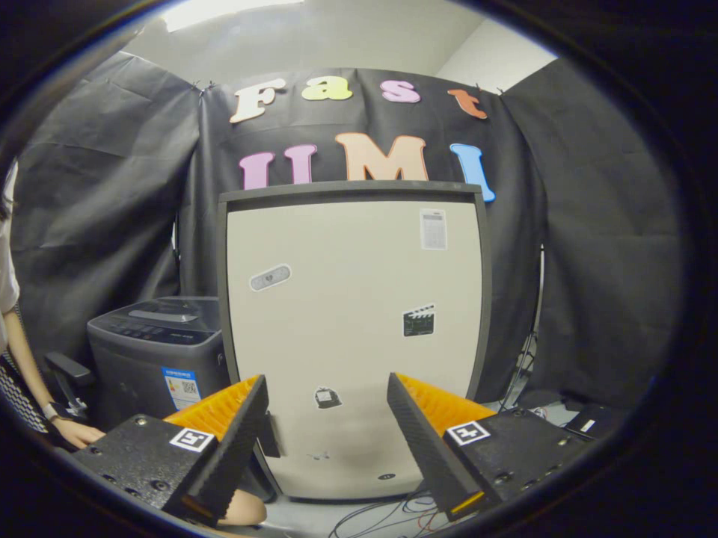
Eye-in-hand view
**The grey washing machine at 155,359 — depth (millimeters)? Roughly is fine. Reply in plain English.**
209 mm, roughly.

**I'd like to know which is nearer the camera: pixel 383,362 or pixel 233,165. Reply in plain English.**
Pixel 383,362, I think.

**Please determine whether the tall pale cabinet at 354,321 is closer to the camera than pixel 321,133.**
yes

